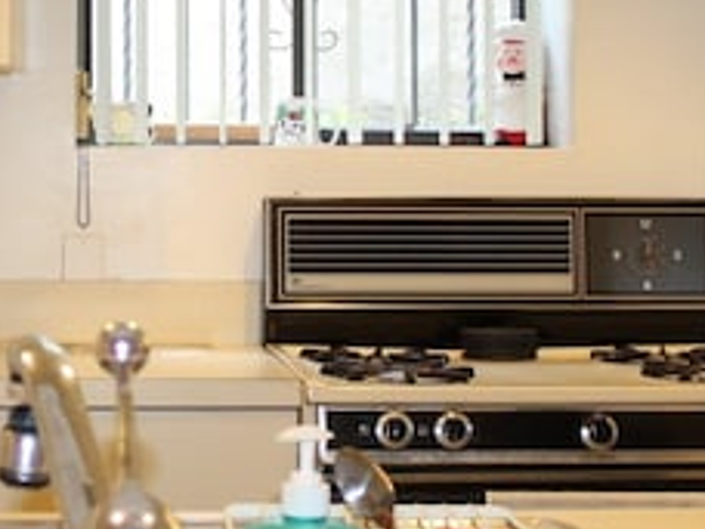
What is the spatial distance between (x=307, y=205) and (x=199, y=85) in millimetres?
382

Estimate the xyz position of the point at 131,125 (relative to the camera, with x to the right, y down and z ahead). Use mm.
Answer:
(-473, -299, 2951)

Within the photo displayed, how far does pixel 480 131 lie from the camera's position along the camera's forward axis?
3.14 metres

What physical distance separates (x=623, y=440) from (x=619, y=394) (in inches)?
3.0

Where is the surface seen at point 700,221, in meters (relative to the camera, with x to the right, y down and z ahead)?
(0.71, -0.09, 3.04)

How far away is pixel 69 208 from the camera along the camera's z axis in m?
2.90

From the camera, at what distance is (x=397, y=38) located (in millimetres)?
3092

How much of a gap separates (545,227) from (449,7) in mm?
544

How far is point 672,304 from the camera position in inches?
118

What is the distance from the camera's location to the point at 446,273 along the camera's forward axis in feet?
9.55

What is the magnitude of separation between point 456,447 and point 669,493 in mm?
352

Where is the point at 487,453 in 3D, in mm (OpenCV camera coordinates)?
(211, 305, 2328)

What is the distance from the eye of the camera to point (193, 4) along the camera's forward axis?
9.83ft

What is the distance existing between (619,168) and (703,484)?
3.02 feet

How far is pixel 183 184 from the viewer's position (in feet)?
9.64

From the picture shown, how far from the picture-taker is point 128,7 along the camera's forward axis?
298cm

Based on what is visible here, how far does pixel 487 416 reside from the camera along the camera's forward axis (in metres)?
2.32

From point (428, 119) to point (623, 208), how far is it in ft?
1.48
